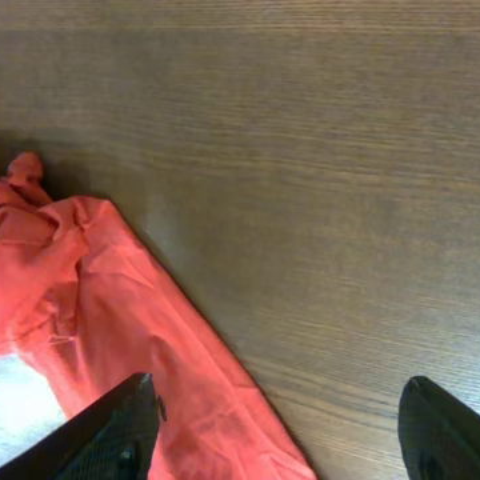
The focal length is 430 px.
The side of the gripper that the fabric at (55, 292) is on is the left.
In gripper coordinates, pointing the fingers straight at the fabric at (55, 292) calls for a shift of 175 mm to the left and 107 mm down.
